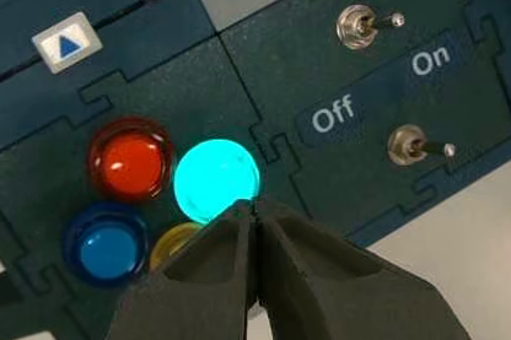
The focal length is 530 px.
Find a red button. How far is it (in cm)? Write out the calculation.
Pixel: (129, 154)
Opposite edges: (130, 118), (130, 201)
Apparent size = 201 - 118 = 83 px
Physical size: about 3.0 cm
Distance from the camera = focal length * physical size / apparent size = 530 * 3.0 / 83 = 19.2 cm
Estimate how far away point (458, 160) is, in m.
0.23
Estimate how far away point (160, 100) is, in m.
0.19
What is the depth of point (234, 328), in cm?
7.4
